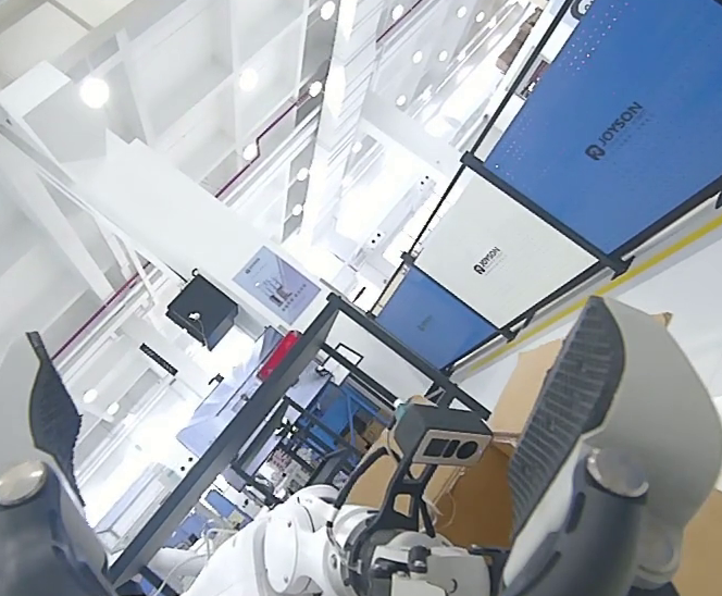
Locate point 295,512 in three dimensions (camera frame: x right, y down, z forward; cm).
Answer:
(-6.2, 19.5, 46.3)

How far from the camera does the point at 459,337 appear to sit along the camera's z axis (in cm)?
442.5

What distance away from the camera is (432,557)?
0.347 meters

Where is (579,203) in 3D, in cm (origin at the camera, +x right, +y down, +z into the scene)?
(115.2, -46.4, 290.4)

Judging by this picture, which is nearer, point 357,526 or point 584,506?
point 584,506

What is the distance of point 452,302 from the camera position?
4.147 m

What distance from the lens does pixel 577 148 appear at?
2.662 meters

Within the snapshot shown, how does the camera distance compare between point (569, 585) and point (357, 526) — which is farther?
point (357, 526)

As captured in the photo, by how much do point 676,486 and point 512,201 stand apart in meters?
3.196

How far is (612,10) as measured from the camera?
6.939 ft

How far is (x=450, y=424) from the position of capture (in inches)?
15.19

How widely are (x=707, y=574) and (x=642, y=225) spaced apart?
8.854 feet

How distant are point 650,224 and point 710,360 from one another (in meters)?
1.177

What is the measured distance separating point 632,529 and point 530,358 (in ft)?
2.119

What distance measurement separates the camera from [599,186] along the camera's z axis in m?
2.750

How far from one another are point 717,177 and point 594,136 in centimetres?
55.2

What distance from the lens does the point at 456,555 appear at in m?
0.350

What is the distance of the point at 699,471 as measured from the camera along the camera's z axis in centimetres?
8.2

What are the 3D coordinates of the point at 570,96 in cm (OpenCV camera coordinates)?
(96.5, -91.2, 249.5)

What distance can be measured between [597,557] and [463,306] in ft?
13.435
